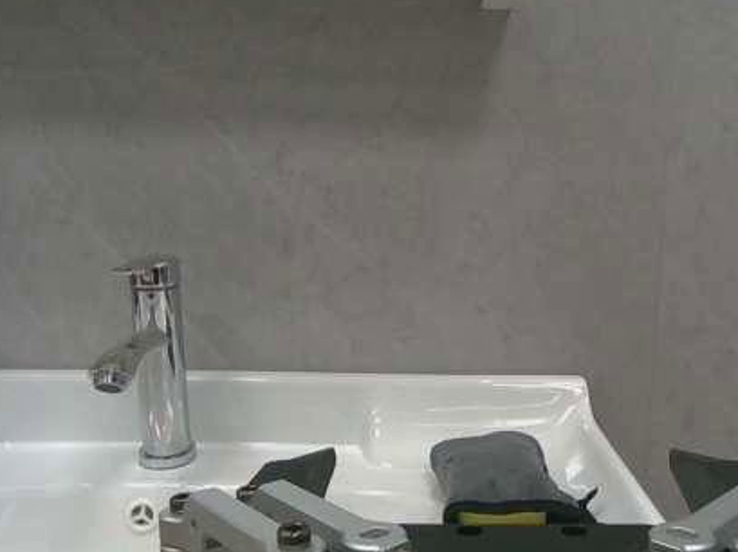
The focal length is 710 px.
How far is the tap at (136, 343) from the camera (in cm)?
65.5
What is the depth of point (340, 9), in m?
0.667
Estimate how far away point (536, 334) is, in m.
0.730
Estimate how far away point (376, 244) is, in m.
0.704
